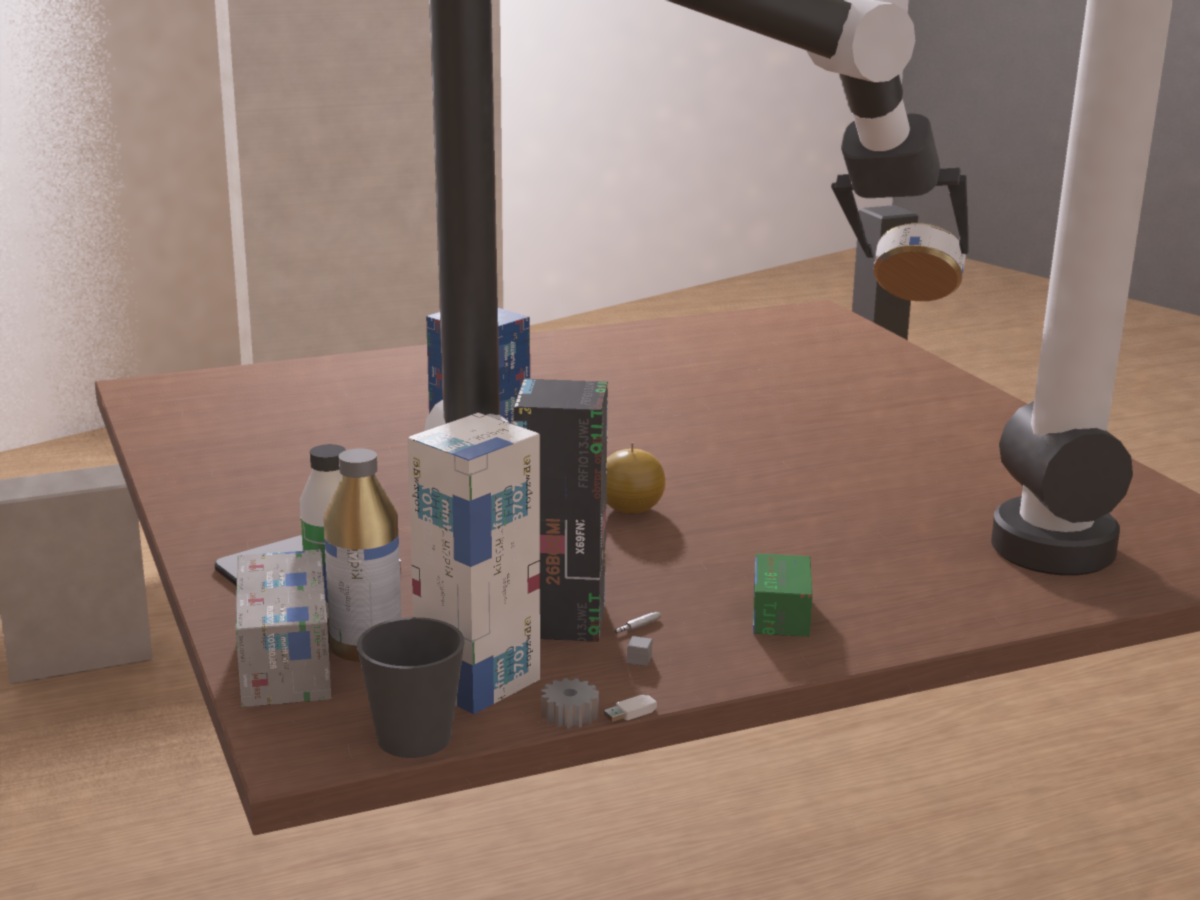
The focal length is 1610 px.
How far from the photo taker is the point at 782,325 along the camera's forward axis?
218.9cm

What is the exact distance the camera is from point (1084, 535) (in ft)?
4.843

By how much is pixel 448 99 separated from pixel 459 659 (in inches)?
17.26

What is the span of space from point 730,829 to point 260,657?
1167 mm

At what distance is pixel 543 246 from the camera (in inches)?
172.62

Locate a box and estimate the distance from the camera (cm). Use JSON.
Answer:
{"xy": [479, 549], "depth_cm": 119.2}

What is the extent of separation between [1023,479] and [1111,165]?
0.299 m

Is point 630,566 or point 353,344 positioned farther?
point 353,344

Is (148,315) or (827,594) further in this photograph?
(148,315)

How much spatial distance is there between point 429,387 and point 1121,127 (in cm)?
68.0

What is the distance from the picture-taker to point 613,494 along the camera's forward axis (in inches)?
61.72

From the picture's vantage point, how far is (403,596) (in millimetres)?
1422

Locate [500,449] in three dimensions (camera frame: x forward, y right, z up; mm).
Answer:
(1181, -73, 0)

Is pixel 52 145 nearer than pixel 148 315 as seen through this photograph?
Yes

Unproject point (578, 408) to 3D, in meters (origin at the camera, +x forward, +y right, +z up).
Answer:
(1.274, -0.017, 0.033)

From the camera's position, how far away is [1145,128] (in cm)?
135.5

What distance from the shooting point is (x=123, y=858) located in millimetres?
2166

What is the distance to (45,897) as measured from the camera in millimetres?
2087
